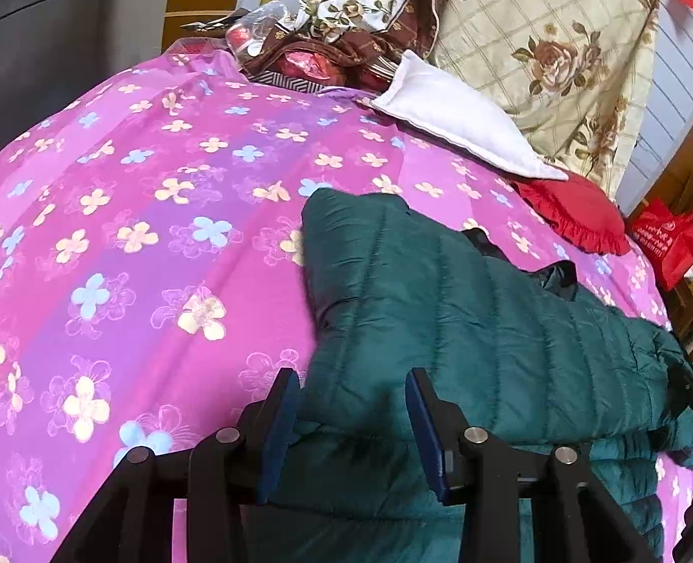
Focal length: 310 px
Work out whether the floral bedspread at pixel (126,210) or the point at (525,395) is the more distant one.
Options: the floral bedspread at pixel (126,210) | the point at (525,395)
the floral bedspread at pixel (126,210)
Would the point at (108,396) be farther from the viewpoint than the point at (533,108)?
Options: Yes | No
No
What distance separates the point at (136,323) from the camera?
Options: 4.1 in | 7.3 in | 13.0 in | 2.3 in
7.3 in
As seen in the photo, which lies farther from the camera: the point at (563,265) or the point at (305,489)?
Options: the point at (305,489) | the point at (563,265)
the point at (563,265)
